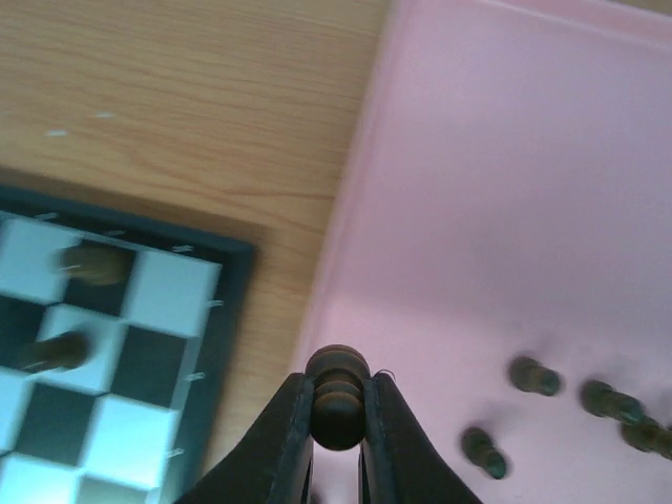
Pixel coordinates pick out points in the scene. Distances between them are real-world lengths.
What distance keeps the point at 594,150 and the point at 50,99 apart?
27.5 centimetres

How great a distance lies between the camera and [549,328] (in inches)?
7.54

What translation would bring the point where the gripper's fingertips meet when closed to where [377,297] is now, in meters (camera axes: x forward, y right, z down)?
(0.098, 0.018, -0.012)

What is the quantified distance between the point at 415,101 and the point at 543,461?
0.180m

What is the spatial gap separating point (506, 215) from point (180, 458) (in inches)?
7.18

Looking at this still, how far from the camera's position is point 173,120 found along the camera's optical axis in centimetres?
20.6

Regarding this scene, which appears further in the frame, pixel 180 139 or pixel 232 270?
pixel 180 139

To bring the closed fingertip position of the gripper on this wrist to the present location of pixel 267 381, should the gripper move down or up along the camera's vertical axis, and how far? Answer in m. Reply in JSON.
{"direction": "down", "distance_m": 0.026}

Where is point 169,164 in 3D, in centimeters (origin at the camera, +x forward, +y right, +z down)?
(20.3, -8.3, -4.3)

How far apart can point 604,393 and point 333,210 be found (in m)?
0.145

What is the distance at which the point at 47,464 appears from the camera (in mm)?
169

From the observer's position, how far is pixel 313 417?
0.270 feet

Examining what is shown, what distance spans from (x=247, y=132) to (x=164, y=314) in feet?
0.314

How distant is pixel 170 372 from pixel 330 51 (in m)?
0.172

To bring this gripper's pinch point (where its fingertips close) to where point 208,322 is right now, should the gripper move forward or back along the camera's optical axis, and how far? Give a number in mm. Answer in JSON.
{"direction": "forward", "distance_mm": 82}

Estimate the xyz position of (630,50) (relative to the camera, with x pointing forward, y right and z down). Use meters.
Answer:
(0.210, 0.151, -0.103)

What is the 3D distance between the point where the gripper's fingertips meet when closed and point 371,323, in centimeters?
9.7

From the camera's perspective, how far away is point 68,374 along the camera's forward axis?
0.173 meters

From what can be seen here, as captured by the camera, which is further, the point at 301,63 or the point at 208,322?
the point at 301,63

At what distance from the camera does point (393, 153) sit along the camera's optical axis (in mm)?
202

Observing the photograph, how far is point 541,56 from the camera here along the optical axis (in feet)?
0.685

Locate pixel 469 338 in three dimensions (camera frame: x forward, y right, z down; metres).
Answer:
(0.191, 0.062, 0.041)

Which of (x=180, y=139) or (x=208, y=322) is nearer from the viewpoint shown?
(x=208, y=322)

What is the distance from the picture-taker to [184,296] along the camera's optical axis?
7.02 inches

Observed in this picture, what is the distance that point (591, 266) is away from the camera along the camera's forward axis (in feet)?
0.641
